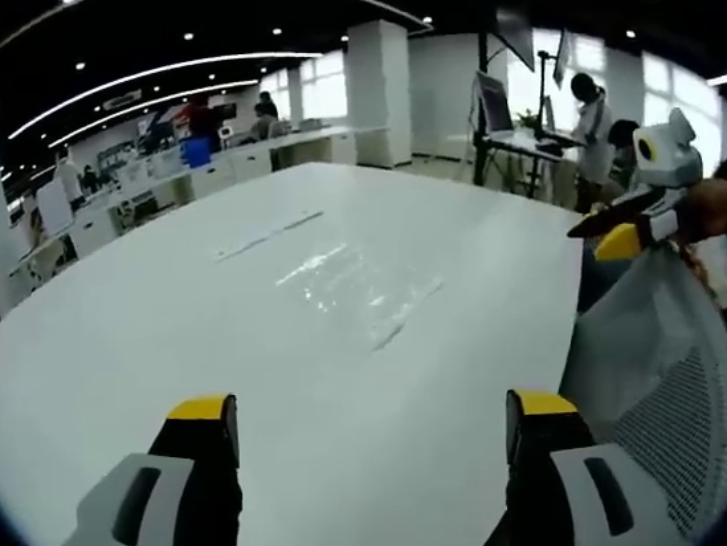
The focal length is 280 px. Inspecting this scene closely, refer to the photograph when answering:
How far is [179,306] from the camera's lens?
1.205ft

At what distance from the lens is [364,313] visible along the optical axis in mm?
376

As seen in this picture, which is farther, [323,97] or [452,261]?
[323,97]

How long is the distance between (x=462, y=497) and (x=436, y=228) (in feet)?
1.853

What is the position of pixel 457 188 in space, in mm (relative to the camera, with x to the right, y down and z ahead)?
(362, -323, 1009)

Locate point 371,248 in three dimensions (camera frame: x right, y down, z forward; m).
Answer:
(0.015, -0.047, 0.545)

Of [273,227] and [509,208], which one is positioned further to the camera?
[509,208]

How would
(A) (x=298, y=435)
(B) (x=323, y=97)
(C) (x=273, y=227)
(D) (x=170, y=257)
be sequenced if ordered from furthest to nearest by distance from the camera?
(B) (x=323, y=97), (C) (x=273, y=227), (D) (x=170, y=257), (A) (x=298, y=435)

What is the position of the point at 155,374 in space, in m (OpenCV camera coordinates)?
(-0.251, 0.123, 0.254)

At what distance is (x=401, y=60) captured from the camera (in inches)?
148.20

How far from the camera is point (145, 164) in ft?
5.109

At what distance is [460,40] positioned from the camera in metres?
3.504

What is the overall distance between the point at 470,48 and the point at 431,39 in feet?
2.645

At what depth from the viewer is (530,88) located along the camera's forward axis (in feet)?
10.186

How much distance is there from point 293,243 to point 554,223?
2.577 ft

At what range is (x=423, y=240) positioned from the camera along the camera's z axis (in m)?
0.584

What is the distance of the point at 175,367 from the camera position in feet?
0.882

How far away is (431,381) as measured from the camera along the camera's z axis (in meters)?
0.280

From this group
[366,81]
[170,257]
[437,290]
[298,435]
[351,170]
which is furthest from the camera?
[366,81]

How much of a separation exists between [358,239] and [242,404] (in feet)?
1.343

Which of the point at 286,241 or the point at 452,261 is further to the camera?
the point at 286,241

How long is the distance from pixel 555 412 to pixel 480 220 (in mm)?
704

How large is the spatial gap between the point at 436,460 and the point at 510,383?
0.423 feet
